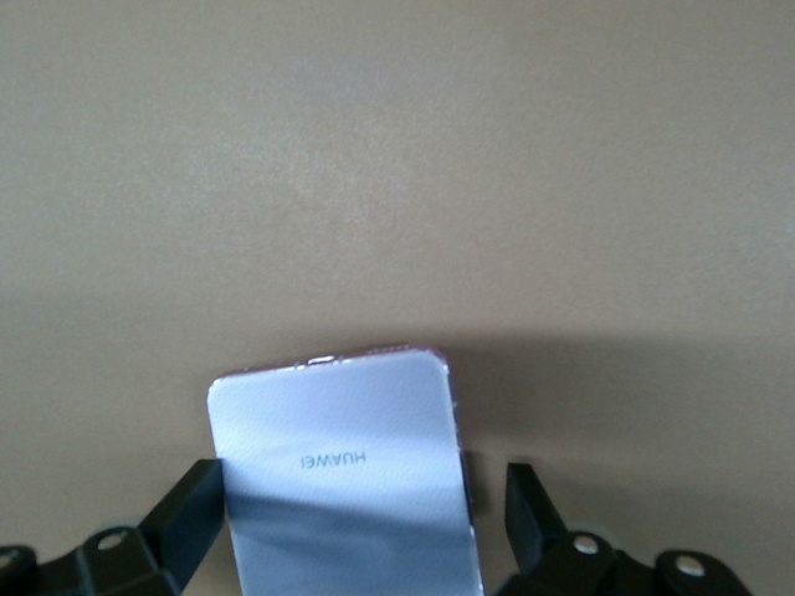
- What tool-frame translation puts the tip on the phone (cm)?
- 0.8 cm to the left, 1.9 cm up and 2.0 cm back, relative to the hand.
